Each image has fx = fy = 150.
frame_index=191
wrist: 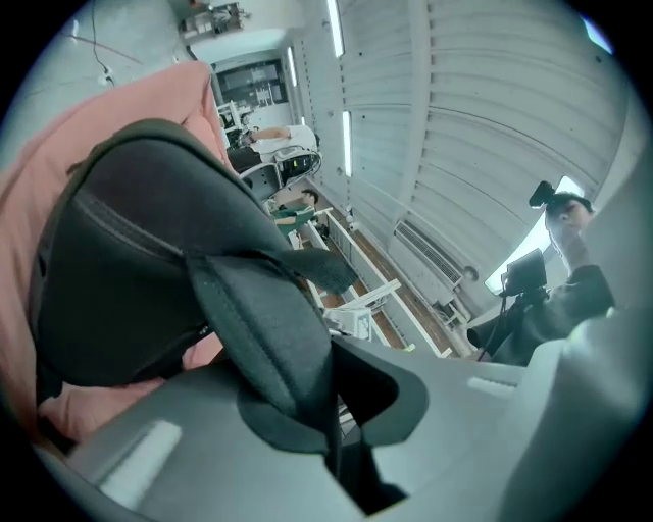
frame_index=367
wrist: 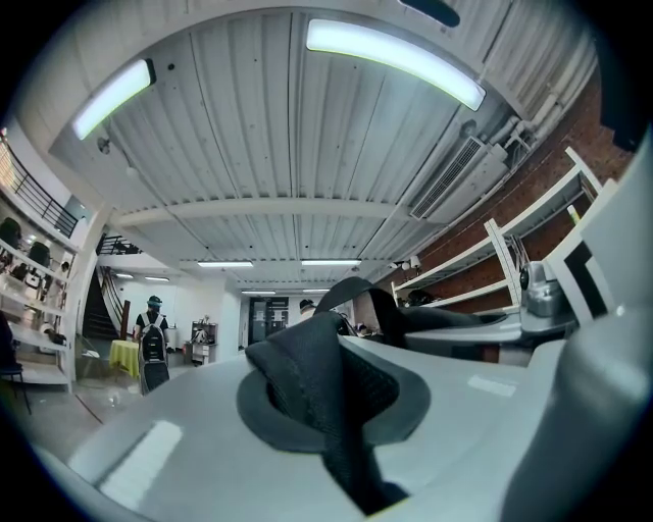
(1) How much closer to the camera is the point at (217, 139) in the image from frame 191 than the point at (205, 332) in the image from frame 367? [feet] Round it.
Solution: 11
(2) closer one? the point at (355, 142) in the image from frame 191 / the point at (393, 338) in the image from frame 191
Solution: point at (393, 338) in the image from frame 191
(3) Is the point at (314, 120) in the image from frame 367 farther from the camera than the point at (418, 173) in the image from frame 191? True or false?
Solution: False
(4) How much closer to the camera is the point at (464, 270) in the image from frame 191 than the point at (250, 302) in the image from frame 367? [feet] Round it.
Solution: 13
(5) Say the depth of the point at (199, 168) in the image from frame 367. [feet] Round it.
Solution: 4
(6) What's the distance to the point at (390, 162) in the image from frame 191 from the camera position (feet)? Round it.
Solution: 8
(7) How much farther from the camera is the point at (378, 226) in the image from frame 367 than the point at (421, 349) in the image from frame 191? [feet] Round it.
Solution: 4
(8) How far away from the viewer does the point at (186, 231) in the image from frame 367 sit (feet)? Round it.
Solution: 8
